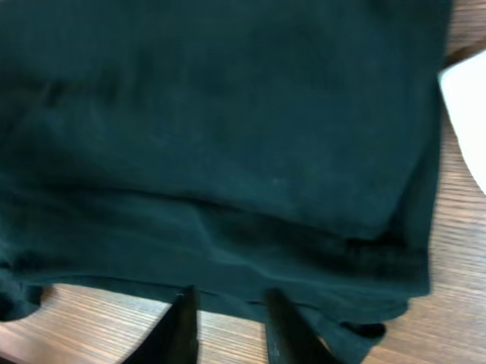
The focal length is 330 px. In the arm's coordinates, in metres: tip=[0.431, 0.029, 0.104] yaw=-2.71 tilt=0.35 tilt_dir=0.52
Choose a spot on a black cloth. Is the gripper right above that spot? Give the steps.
Black cloth: at (174, 145)
Going straight down, the gripper lands at: (302, 166)
Gap right in the image ≈ -0.080 m
Gap up in the image ≈ 0.004 m
Image right, in the arm's axes = (cos(yaw), sin(yaw)) = (cos(-2.71), sin(-2.71)) = (-0.908, -0.418)
Image up, in the arm's axes = (-sin(yaw), cos(yaw)) = (0.418, -0.908)
Move = gap right × image right + gap up × image up = -0.080 × (-0.908, -0.418) + 0.004 × (0.418, -0.908) = (0.074, 0.030) m
Goal = tip + move = (0.431, 0.029) + (0.074, 0.030) = (0.505, 0.059) m
Distance to move = √(0.074² + 0.030²) = 0.080 m
Lined up (within 0.02 m)? 0.080 ≥ 0.02, so no
